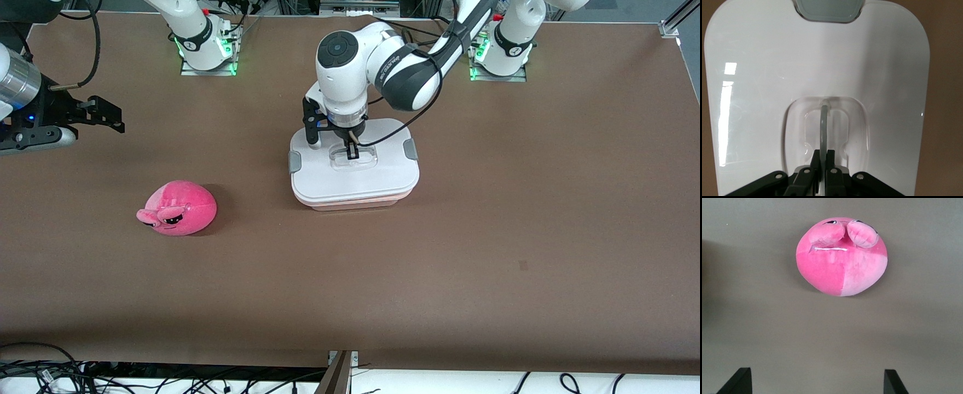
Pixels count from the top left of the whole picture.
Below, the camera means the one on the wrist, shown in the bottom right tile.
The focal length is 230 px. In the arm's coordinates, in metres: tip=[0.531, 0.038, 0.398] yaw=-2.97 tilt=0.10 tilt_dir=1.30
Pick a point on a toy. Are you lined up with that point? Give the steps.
Toy: at (842, 256)
Going straight down, the gripper lands at: (834, 292)
Offset right in the picture ~ 0.015 m
Offset up in the picture ~ 0.070 m
Picture right, in the arm's axes = (cos(yaw), sin(yaw)) = (cos(-2.97), sin(-2.97)) = (-0.985, -0.171)
Picture up, in the arm's axes = (-sin(yaw), cos(yaw)) = (0.171, -0.985)
Move = offset right * picture right + offset up * picture up = 0.015 * (-0.985, -0.171) + 0.070 * (0.171, -0.985) = (-0.003, -0.072) m
Goal = tip + move = (0.531, 0.038) + (-0.003, -0.072) = (0.528, -0.034) m
Distance to move = sqrt((-0.003)**2 + (-0.072)**2) = 0.072 m
Lined up (within 0.02 m)? 0.072 >= 0.02, so no
